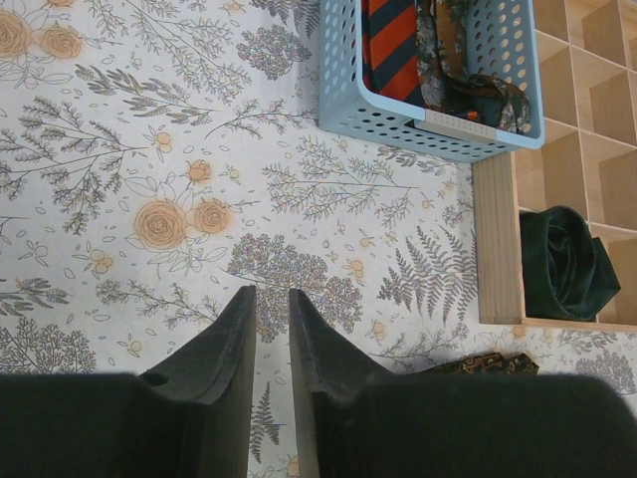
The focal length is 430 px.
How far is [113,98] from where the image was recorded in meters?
0.324

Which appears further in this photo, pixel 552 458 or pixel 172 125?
pixel 172 125

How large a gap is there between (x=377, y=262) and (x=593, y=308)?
235 mm

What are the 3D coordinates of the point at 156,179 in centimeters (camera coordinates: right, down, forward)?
(-12.8, -4.7, 32.8)

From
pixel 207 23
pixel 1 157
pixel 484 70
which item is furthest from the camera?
pixel 484 70

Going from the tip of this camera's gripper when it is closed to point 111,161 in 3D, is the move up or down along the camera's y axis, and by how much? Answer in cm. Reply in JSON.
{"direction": "up", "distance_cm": 7.9}

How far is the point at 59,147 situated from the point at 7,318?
0.412 ft

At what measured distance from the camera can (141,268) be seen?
0.311 meters

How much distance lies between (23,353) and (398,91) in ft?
1.300

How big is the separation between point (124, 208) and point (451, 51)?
15.38 inches

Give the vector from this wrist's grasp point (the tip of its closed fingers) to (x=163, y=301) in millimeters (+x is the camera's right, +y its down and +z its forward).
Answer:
(-102, 27, 166)

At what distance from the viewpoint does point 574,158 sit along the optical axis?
0.508 meters

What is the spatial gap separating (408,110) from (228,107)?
151 mm

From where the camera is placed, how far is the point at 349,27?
1.158 ft

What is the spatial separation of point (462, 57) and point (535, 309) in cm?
28.5

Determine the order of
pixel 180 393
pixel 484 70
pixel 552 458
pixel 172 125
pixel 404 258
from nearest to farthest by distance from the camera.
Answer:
1. pixel 552 458
2. pixel 180 393
3. pixel 172 125
4. pixel 404 258
5. pixel 484 70

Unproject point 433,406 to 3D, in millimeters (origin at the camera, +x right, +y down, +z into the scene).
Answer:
(9, 13, 33)

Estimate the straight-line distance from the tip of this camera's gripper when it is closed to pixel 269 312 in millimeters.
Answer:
209

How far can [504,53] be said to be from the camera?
1.522ft

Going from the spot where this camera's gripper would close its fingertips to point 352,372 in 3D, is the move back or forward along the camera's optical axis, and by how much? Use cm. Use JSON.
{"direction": "back", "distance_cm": 6.9}

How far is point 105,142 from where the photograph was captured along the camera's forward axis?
31.5cm

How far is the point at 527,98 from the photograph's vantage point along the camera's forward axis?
435 mm

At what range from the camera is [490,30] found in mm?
482

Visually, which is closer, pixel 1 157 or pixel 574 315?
pixel 1 157

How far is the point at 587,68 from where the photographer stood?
0.572 metres

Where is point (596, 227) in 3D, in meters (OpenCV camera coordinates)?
(0.309, -0.013, 0.502)

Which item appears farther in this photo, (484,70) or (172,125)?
(484,70)
